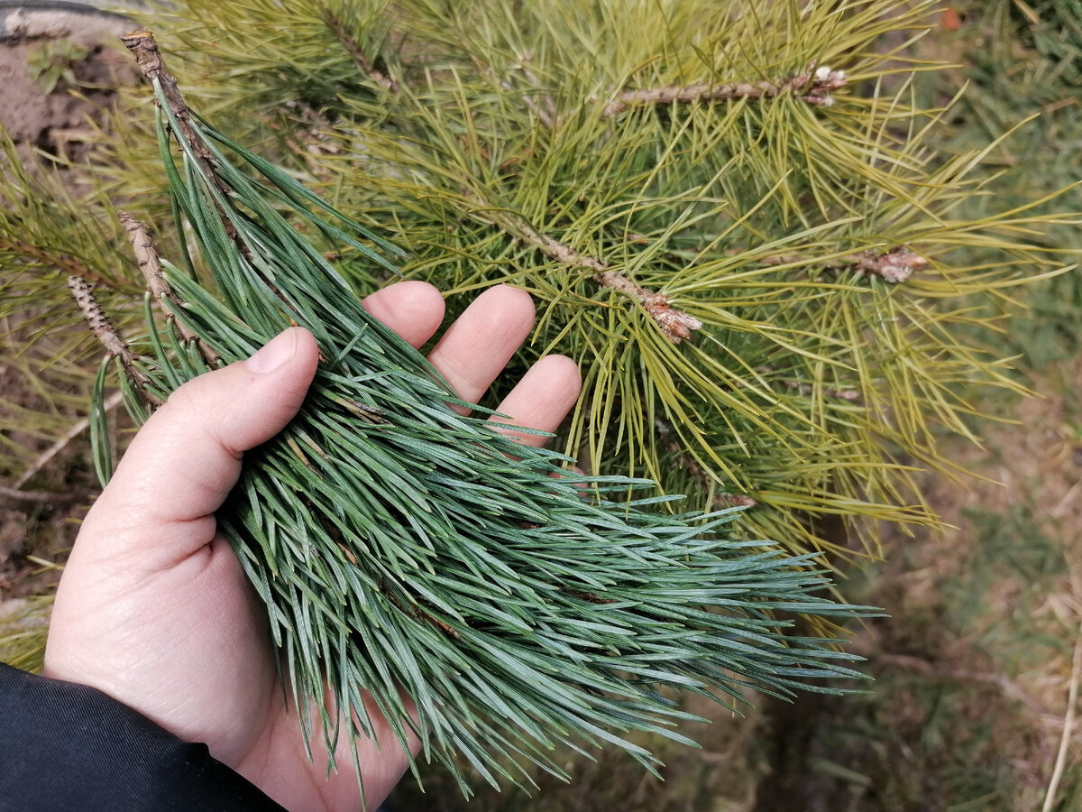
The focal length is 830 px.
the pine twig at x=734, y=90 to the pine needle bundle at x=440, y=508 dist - 15.0 cm
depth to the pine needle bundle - 19.0 cm
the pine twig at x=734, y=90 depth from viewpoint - 24.4 cm
